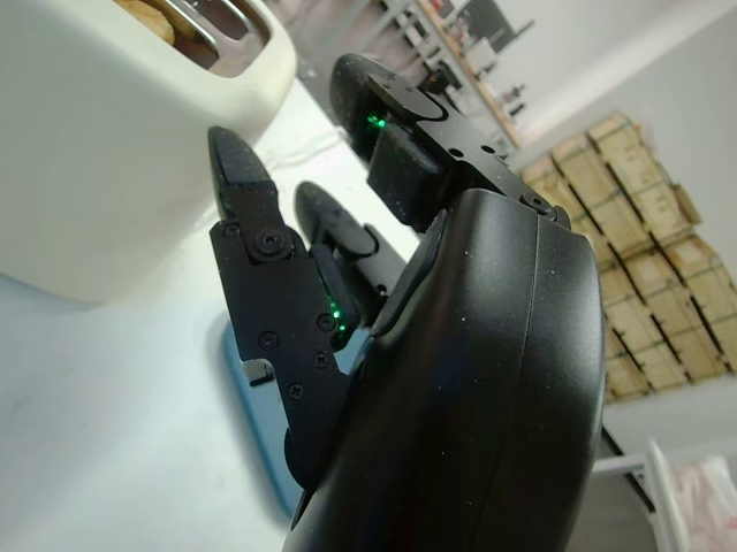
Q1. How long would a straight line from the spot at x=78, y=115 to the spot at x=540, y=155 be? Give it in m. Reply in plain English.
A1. Approximately 2.996 metres.

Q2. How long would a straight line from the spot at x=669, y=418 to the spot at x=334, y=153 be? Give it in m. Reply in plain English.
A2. Approximately 3.687 metres.

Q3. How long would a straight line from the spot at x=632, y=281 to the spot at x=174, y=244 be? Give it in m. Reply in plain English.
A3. Approximately 3.184 metres.

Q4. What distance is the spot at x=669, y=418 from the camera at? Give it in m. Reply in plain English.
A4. It's roughly 2.767 metres from the lens.

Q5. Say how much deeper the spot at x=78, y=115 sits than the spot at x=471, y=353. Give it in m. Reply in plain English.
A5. Close to 0.057 metres.

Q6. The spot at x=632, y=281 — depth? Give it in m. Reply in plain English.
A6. Looks like 2.550 metres.

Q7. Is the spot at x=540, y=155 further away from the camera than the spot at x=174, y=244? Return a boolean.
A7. True

